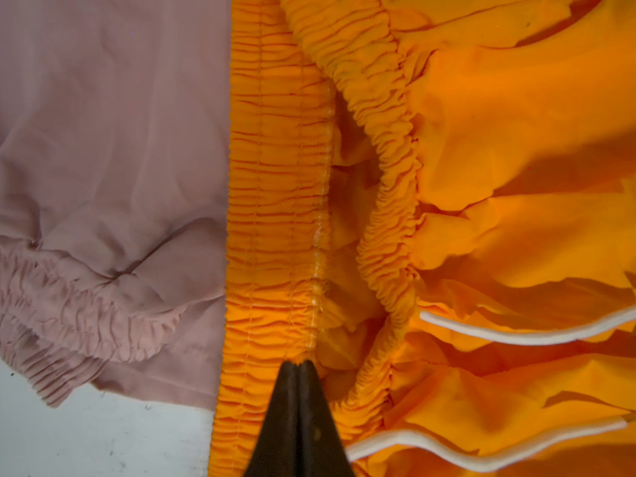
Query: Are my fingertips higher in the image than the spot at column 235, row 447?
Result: Yes.
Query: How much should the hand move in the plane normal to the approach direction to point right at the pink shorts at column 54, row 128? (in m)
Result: It's 0.116 meters left and 0.052 meters up.
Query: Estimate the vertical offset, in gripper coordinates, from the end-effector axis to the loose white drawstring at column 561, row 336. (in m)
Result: Shift 0.022 meters down.
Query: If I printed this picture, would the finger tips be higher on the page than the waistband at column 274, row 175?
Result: No.
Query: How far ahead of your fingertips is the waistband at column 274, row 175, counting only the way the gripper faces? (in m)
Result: About 0.059 meters.
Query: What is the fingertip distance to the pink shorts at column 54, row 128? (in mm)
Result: 154 millimeters away.
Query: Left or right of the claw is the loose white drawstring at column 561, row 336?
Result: Going by the photo, right.
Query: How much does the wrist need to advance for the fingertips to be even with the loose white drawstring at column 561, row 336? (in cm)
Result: Around 3.2 centimeters forward.
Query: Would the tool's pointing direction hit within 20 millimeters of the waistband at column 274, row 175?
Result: no
